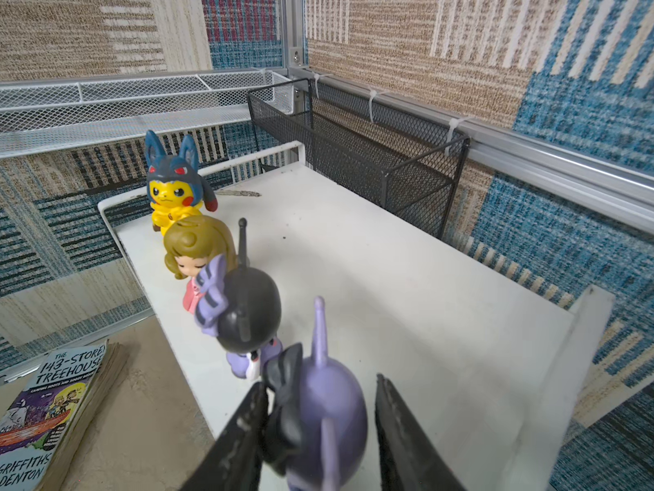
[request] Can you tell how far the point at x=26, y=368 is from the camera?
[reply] about 519 mm
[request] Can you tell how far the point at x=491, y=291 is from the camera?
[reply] about 189 mm
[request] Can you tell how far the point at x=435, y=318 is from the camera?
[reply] about 172 mm
